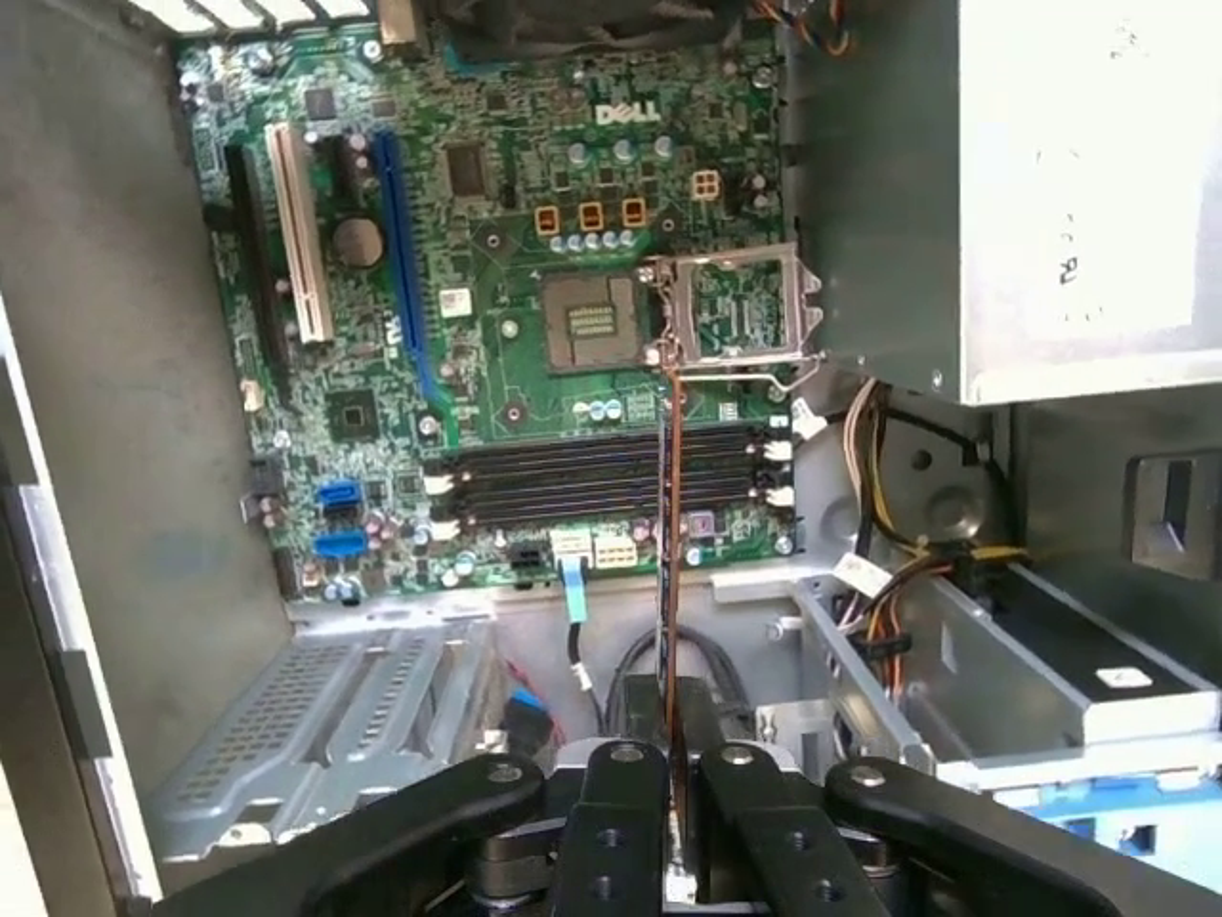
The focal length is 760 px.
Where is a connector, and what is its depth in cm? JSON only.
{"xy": [287, 148], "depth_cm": 30.1}
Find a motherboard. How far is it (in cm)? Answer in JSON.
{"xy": [440, 228], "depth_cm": 32.2}
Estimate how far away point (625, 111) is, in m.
0.314
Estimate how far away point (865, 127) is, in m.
0.247
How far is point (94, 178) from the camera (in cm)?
25.5
